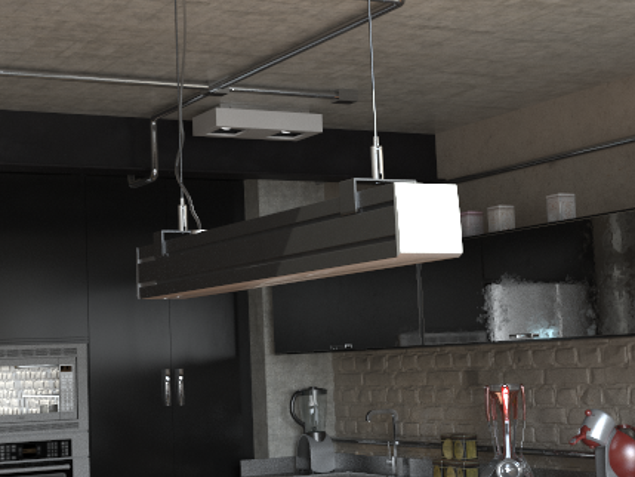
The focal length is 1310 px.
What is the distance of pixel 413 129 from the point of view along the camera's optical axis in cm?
584

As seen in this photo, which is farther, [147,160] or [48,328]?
[48,328]

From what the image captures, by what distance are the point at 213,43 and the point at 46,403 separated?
2.61 metres

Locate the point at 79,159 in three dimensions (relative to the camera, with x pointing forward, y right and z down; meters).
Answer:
(5.11, -0.94, -0.31)

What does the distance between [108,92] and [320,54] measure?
0.89 metres

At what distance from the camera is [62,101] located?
16.0ft

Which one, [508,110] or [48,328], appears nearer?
[508,110]

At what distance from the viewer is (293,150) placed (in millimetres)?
5607

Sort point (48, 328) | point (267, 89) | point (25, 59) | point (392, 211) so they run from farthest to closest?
point (48, 328)
point (267, 89)
point (25, 59)
point (392, 211)

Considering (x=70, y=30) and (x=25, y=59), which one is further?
(x=25, y=59)

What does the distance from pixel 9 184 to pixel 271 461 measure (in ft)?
6.13

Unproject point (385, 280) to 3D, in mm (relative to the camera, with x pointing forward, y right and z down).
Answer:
(5642, 291, 180)

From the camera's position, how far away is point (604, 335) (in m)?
4.49

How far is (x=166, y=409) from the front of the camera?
6.43 m

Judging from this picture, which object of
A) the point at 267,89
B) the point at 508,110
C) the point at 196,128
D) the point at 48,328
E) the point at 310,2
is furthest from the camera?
the point at 48,328

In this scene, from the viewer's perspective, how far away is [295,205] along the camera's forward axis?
6751 millimetres

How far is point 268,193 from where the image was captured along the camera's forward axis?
21.9 feet

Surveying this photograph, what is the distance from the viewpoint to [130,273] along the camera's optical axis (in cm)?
641

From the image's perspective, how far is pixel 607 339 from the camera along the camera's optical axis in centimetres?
503

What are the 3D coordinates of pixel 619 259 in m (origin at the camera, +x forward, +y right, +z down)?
(4.42, 1.00, 0.07)

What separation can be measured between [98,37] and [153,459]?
2.94 m

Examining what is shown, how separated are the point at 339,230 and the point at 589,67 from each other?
108 inches

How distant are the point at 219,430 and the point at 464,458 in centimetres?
155
